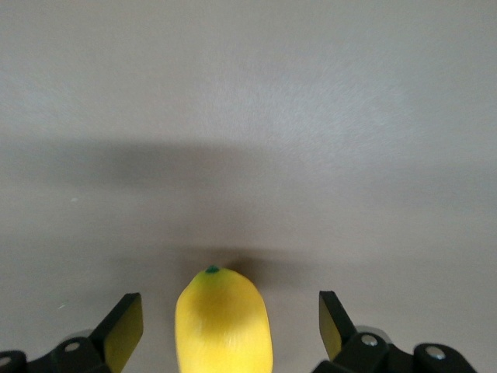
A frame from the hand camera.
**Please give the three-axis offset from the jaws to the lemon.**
0.4 centimeters to the left, 2.2 centimeters down and 0.1 centimeters back

